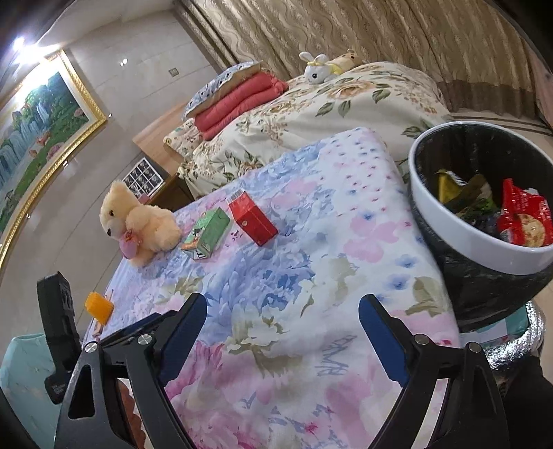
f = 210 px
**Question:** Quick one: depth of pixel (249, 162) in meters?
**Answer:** Depth: 0.927 m.

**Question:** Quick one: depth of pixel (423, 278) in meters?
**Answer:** Depth: 0.133 m.

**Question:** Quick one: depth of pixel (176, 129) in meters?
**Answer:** Depth: 1.306 m.

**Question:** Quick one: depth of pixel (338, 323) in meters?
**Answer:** Depth: 0.149 m.

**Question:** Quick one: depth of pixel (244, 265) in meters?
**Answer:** Depth: 0.252 m.

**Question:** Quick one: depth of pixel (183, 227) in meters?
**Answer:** Depth: 0.447 m.

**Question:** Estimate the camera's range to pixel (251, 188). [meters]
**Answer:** Around 0.396 m.

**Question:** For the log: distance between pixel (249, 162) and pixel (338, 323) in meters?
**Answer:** Best guess: 0.899 m.

